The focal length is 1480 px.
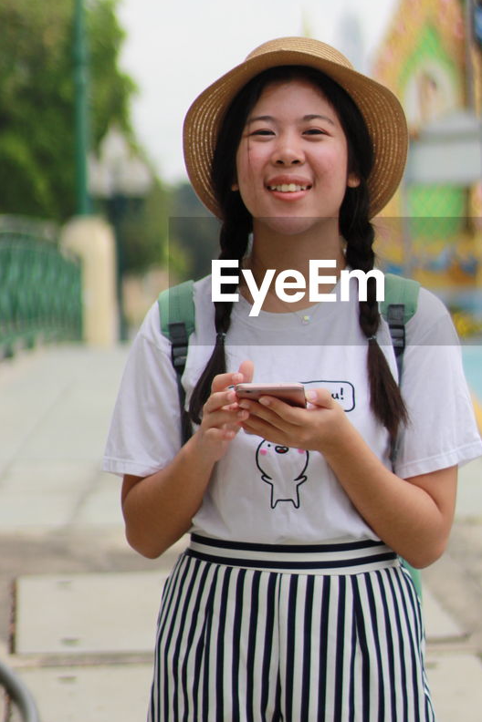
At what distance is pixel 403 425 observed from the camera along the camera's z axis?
2.18 m

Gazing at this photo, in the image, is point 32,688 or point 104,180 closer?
point 32,688

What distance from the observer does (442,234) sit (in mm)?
31333

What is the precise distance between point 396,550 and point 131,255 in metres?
41.8

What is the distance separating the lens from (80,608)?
5.40 m

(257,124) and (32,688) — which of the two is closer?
(257,124)

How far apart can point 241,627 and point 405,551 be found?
26 cm

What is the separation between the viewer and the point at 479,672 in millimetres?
4783

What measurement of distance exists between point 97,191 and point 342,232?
2160cm

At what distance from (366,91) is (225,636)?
846 mm

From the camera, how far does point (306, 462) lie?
2.15 meters

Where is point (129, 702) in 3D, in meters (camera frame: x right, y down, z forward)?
(-0.34, 1.03, 4.53)

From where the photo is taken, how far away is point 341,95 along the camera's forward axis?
224 centimetres

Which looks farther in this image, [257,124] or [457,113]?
[457,113]

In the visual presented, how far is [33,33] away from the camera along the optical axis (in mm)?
32277

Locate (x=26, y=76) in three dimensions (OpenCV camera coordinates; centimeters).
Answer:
(-520, -689, 3563)

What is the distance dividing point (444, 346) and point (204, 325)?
1.20 ft

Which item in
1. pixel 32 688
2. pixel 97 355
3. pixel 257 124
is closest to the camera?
pixel 257 124

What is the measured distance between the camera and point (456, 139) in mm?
19588

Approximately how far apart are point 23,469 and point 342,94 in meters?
5.85

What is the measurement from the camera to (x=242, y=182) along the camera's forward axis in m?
2.21

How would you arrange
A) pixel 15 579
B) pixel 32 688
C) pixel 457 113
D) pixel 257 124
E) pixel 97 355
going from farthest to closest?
1. pixel 457 113
2. pixel 97 355
3. pixel 15 579
4. pixel 32 688
5. pixel 257 124

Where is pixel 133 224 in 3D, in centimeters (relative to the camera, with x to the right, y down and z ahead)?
(-316, -402, 4355)
